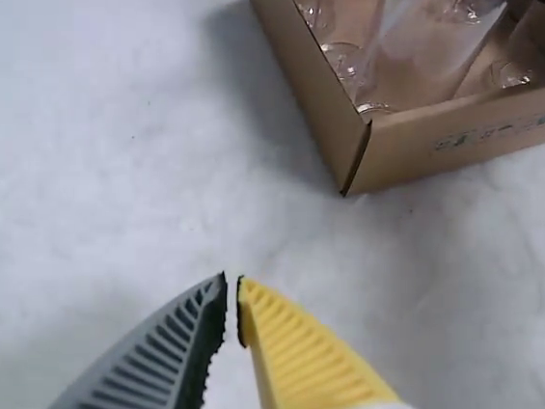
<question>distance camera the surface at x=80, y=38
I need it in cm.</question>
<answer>About 24.5 cm from the camera.</answer>
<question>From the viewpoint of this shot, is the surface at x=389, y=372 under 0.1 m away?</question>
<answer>no</answer>
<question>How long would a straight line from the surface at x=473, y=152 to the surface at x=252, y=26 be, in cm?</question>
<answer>It comes to 14.1 cm.</answer>
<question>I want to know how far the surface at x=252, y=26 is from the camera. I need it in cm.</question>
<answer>25.5 cm.</answer>
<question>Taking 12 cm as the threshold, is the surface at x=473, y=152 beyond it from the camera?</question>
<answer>yes</answer>
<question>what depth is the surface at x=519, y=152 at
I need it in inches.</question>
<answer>About 8.6 in.</answer>
